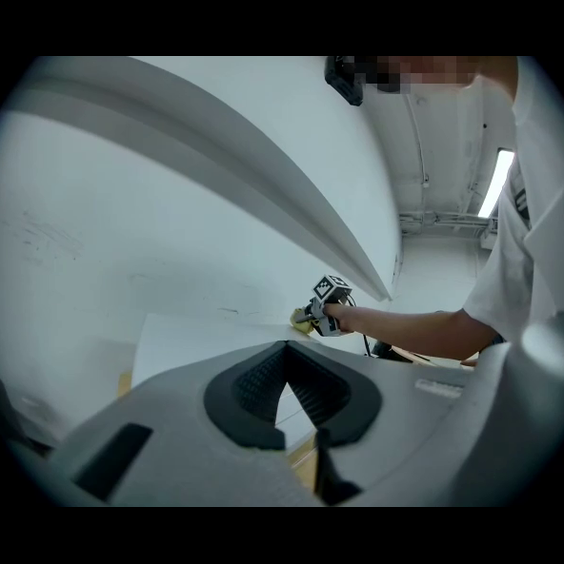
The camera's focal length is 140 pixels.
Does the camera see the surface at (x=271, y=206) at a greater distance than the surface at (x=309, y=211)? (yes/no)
no
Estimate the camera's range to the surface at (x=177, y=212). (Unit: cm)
32.5 centimeters
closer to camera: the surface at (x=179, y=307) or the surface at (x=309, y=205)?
the surface at (x=179, y=307)
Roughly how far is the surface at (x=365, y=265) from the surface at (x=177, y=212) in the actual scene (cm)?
131.0 centimeters
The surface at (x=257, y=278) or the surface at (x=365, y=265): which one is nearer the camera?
the surface at (x=257, y=278)
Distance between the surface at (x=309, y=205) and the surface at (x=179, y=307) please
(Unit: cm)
63.1 centimeters
